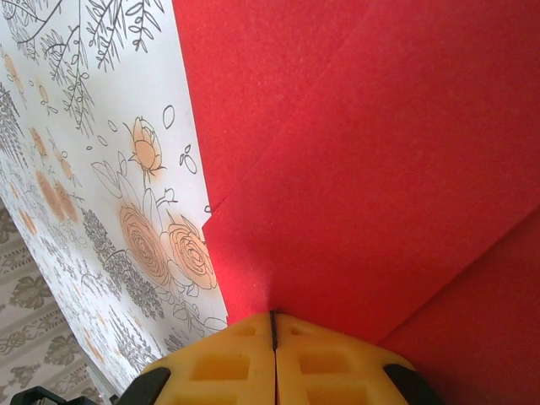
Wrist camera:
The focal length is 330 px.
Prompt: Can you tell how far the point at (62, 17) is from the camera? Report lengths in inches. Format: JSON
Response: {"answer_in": 4}

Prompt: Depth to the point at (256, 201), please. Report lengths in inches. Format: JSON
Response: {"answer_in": 3}

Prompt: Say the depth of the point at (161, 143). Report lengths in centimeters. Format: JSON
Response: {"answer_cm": 10}

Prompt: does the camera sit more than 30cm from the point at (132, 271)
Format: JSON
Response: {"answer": false}

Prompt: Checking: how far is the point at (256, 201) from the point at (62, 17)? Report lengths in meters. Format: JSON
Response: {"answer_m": 0.10}

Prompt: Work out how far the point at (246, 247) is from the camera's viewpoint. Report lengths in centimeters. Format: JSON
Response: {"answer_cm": 9}

